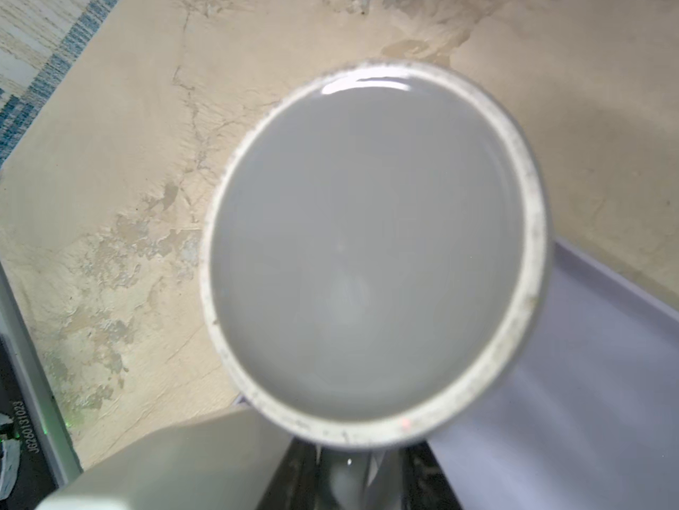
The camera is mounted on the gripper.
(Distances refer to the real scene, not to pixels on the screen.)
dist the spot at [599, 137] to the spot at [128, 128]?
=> 0.338 metres
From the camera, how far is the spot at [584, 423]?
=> 0.140 metres
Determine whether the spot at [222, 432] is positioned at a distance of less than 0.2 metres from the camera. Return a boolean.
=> True
